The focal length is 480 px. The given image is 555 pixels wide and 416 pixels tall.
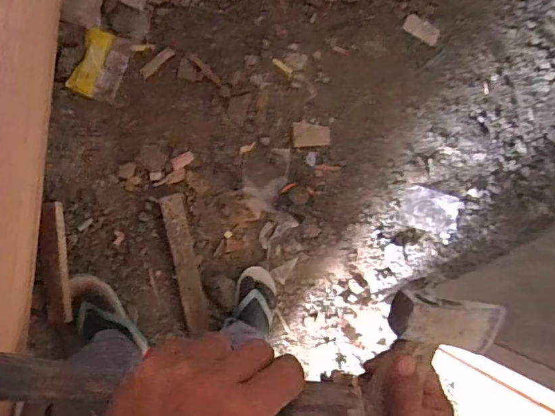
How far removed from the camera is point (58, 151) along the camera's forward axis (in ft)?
3.345

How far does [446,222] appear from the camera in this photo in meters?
1.180

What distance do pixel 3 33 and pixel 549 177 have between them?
1.286 metres

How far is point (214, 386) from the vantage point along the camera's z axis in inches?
10.25

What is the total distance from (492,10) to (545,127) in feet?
1.063

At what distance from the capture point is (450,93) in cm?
122.8

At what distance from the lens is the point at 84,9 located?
1029mm

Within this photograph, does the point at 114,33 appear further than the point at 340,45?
No

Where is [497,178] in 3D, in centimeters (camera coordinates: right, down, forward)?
(53.8, -7.3, 122.7)

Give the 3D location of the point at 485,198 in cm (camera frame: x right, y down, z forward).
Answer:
(50.6, -2.2, 121.8)

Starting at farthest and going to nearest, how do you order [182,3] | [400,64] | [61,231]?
[400,64] → [182,3] → [61,231]

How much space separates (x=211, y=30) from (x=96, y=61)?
0.275 m

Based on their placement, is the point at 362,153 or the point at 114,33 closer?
the point at 114,33

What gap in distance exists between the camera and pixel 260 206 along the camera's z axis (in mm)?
1162

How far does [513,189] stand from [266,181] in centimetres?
61.6

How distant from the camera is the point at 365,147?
1204 mm

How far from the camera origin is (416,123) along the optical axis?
1224 mm

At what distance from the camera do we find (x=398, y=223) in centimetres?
119.2

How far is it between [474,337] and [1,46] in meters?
0.384

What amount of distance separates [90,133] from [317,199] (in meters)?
0.549

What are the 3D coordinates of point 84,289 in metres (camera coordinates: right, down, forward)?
(-0.409, 0.173, 0.999)

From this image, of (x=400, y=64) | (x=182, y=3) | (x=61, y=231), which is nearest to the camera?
(x=61, y=231)

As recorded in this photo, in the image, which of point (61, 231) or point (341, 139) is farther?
point (341, 139)
